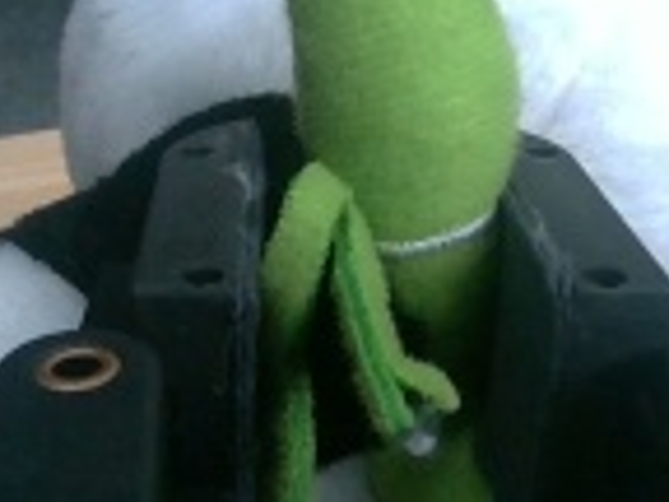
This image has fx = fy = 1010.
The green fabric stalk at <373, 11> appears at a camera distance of 3 inches.
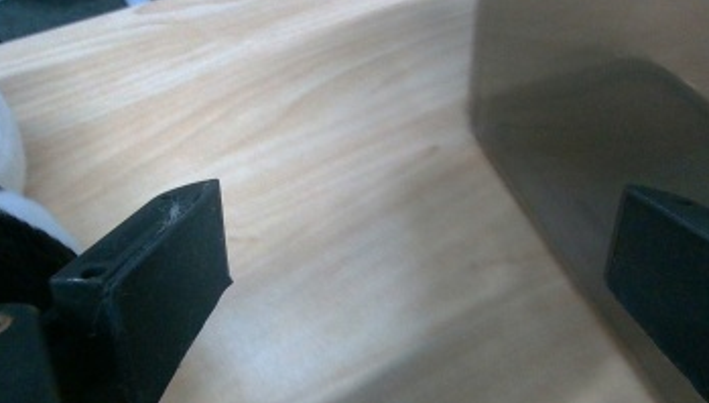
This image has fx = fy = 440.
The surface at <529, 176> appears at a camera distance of 7 inches.
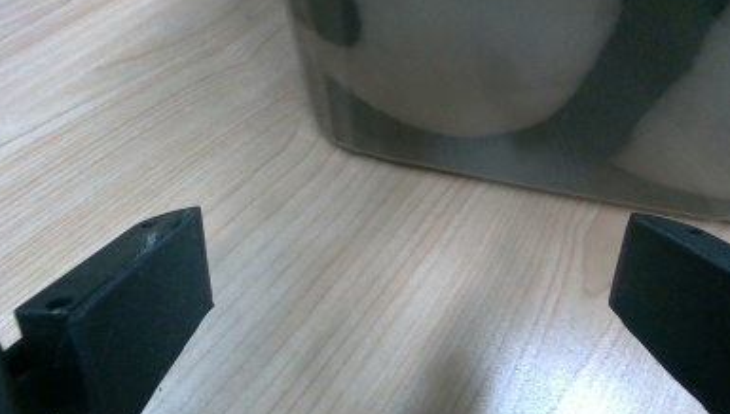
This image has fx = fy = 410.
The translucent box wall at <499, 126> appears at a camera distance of 5 inches.
